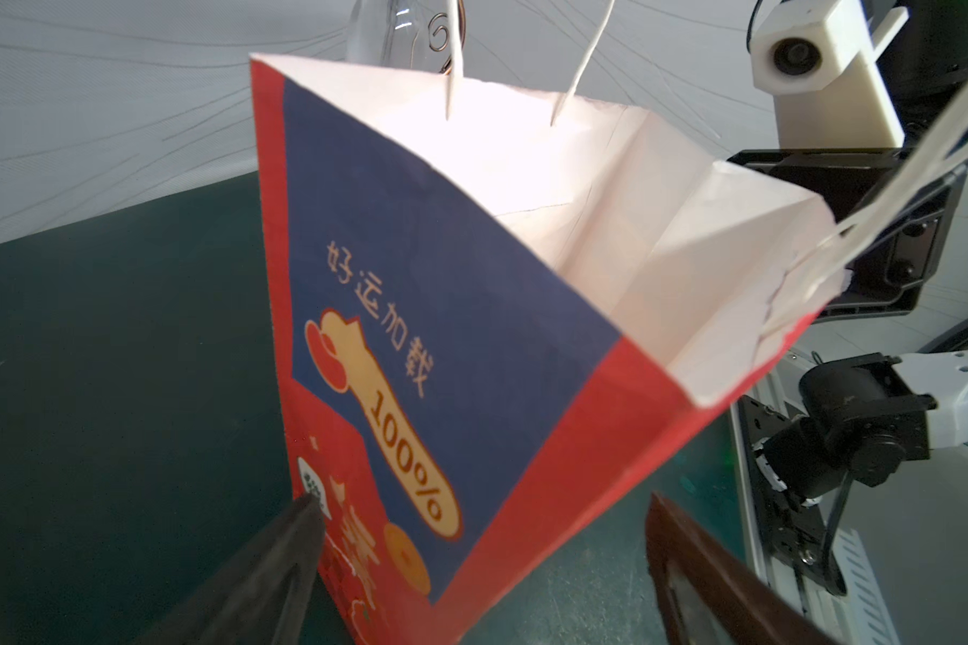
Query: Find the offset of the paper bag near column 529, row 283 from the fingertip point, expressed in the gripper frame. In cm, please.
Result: right by 0.7 / up by 6.7 / back by 1.3
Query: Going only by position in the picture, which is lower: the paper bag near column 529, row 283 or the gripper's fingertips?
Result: the gripper's fingertips
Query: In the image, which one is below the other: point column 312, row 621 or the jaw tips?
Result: point column 312, row 621
